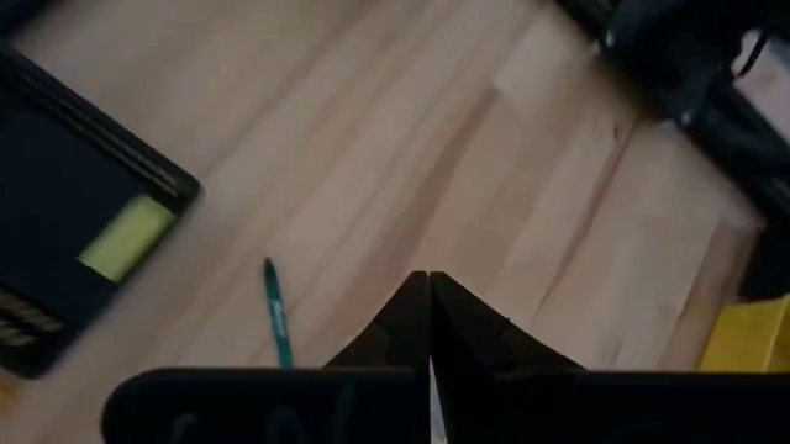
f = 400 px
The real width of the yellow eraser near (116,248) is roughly 1.1 in.
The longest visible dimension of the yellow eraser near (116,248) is 2.0 in.
